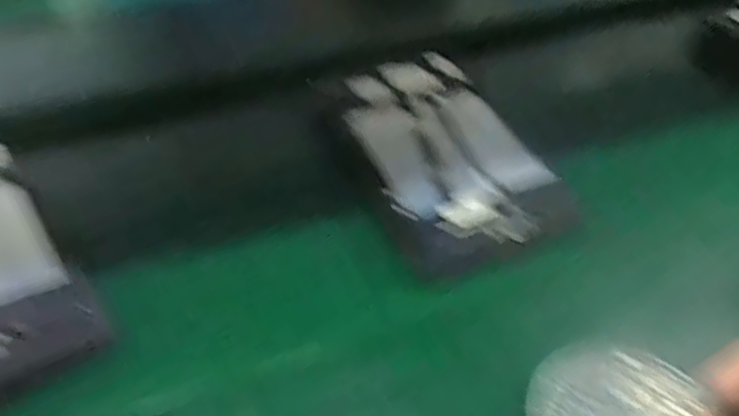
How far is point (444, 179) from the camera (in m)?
0.54
